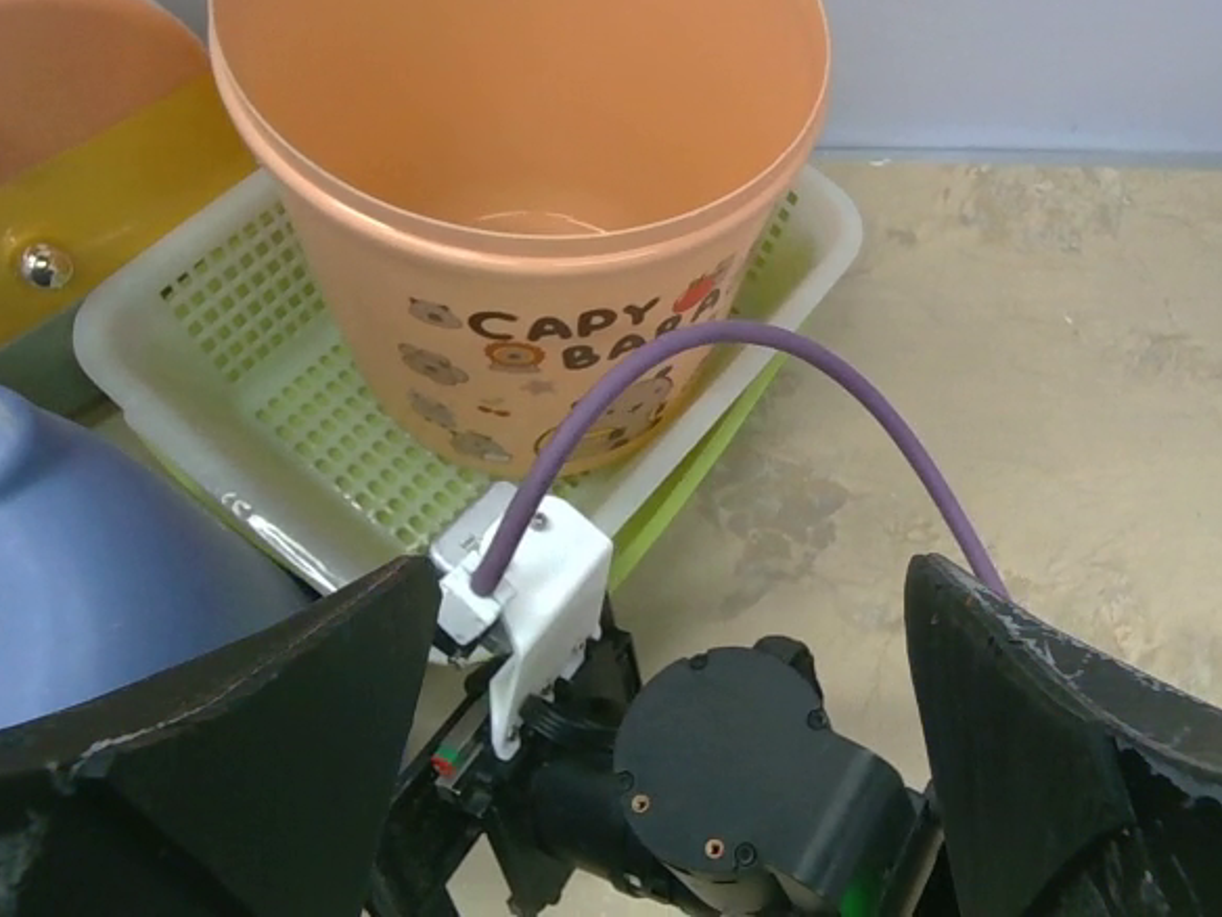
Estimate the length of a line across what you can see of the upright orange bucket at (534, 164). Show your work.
Real span ≈ 17.3 cm
Opposite edges: (285, 195), (785, 195)
Span in the image = 785 − 285 = 500 px
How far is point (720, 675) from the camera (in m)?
0.234
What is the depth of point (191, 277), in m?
0.450
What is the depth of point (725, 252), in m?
0.340
